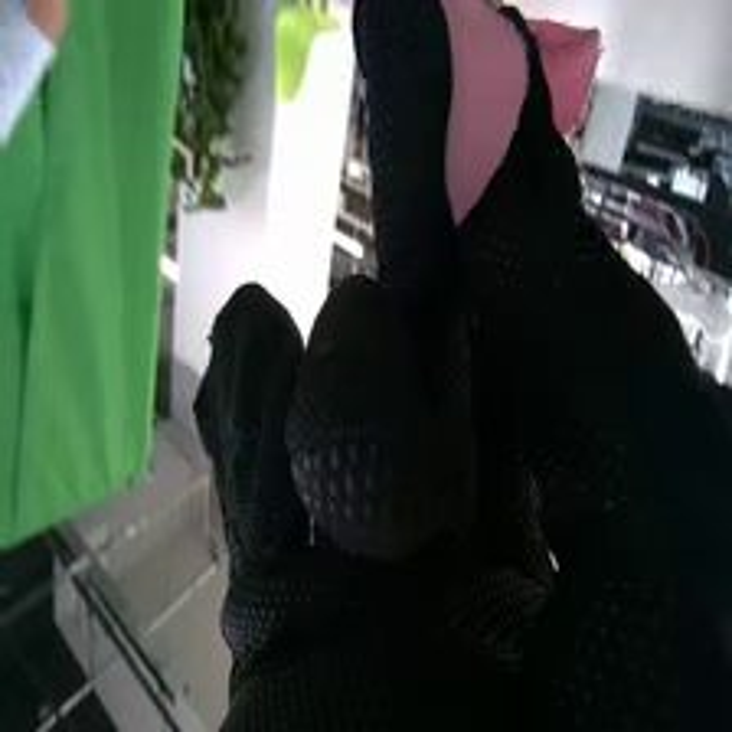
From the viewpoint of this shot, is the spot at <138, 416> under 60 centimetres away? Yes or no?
No

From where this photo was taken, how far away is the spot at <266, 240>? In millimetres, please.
I'd estimate 1742 millimetres.

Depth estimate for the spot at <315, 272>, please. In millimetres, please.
1744 millimetres or so.

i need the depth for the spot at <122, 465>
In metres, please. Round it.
Close to 1.04 metres.

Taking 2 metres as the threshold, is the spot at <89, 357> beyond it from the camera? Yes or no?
No

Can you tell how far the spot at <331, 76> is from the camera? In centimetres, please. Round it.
About 152 centimetres from the camera.

